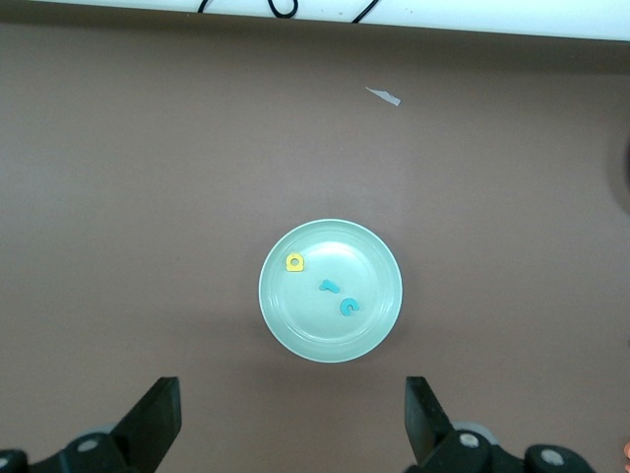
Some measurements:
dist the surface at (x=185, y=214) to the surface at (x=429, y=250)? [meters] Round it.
Roughly 0.36 meters.
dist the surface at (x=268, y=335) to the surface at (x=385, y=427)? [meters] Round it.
Roughly 0.21 meters.
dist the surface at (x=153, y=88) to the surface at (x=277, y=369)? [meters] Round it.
Roughly 0.45 meters.
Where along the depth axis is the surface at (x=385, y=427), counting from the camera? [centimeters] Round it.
Depth: 54 centimeters.
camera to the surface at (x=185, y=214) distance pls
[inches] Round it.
Close to 22 inches.
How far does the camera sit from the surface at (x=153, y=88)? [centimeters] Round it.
I'd say 56 centimeters.
